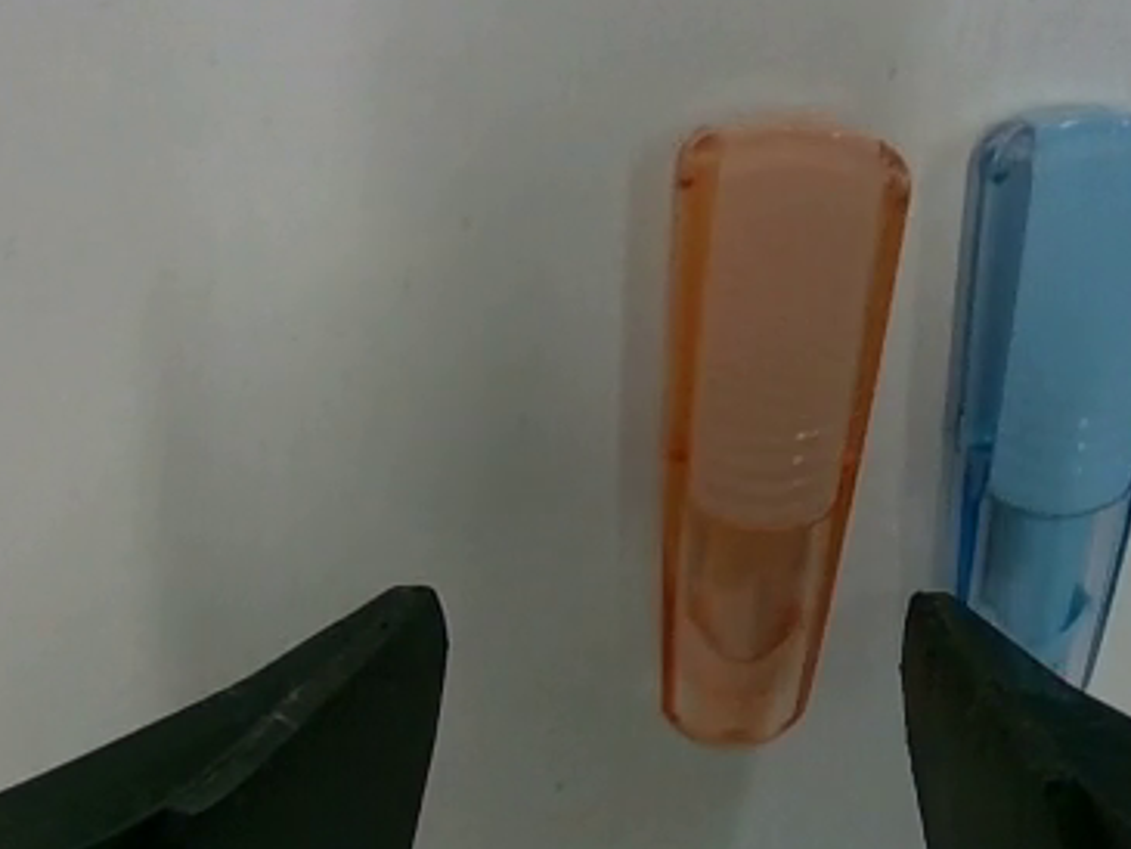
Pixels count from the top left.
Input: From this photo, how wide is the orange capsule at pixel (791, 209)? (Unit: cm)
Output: 2.4 cm
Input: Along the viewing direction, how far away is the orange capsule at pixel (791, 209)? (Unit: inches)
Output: 5.3 in
